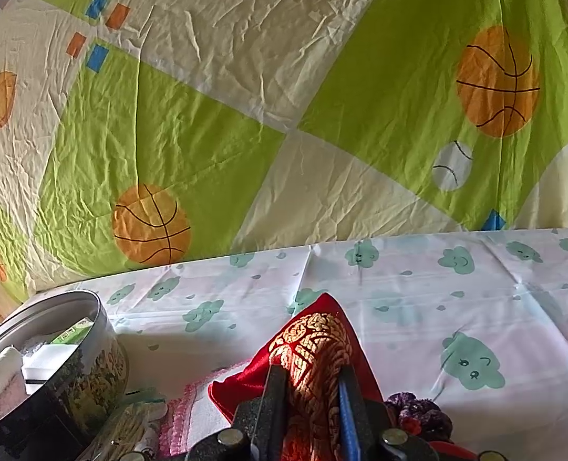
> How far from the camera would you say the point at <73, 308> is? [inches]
13.5in
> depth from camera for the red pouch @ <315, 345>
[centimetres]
11.0cm
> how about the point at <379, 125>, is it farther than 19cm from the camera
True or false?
true
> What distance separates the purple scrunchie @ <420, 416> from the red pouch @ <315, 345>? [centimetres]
7.9cm
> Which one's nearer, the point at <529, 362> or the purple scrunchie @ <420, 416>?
the purple scrunchie @ <420, 416>
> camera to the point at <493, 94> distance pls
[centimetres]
33.9cm
